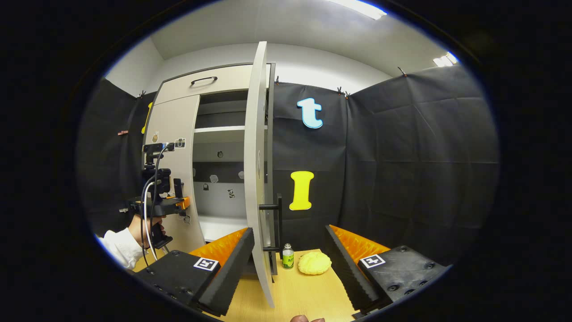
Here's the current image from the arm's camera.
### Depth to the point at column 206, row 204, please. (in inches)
26 inches

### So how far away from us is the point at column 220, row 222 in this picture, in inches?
23 inches

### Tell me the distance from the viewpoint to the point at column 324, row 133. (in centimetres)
97 centimetres

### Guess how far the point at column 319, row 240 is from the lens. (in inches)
39 inches

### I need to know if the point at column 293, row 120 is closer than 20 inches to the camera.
no

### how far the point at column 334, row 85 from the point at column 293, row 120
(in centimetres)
61 centimetres

